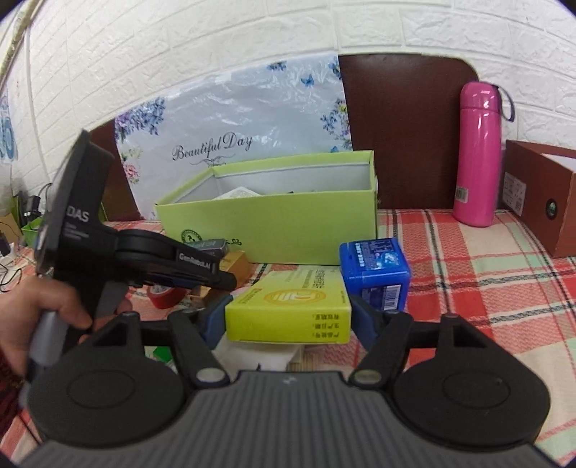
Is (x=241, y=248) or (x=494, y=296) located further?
(x=241, y=248)

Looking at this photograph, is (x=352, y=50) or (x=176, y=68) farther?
(x=176, y=68)

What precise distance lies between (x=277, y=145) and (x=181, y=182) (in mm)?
213

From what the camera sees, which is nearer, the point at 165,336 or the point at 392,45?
the point at 165,336

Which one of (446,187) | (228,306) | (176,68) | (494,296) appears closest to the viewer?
(228,306)

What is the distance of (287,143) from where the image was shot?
0.40 m

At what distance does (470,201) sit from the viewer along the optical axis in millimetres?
296

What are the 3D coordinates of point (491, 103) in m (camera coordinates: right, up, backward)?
(0.260, 0.169, -0.240)

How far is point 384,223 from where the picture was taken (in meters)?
0.36

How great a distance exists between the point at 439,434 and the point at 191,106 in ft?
1.64

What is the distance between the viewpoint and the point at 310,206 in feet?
0.87

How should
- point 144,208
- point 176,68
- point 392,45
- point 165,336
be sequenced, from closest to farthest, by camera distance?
point 165,336 < point 392,45 < point 176,68 < point 144,208

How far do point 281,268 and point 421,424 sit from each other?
0.28 metres

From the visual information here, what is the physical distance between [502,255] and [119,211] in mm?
779

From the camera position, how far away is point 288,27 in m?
0.33

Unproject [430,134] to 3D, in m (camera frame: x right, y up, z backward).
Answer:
(0.209, 0.148, -0.336)

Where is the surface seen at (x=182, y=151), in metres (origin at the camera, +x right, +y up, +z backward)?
(-0.201, 0.156, -0.458)

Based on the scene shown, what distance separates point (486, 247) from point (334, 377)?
30.9 centimetres

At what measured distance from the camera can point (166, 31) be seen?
363 millimetres

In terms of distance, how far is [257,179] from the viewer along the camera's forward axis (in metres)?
0.44

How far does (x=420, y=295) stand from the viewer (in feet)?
0.78

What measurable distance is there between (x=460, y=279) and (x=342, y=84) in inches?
11.87

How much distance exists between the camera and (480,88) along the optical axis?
24.3 centimetres
